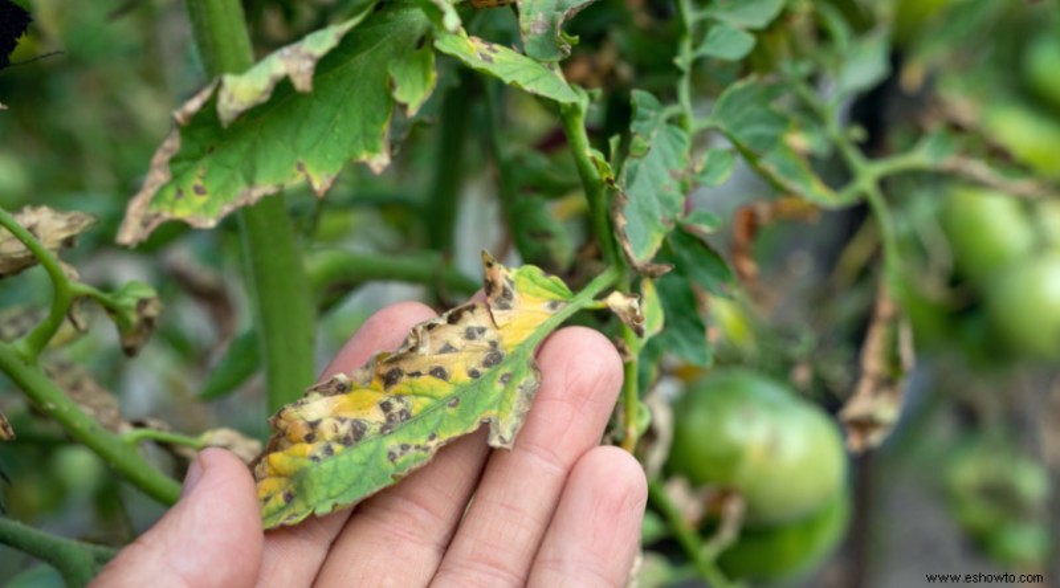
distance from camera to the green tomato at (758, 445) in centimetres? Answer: 59.9 cm.
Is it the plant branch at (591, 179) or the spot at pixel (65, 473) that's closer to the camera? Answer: The plant branch at (591, 179).
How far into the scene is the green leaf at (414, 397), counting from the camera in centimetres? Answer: 39.4 cm.
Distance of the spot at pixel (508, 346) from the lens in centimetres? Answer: 39.9 cm.
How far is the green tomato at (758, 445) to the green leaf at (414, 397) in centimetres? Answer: 23.0 cm.
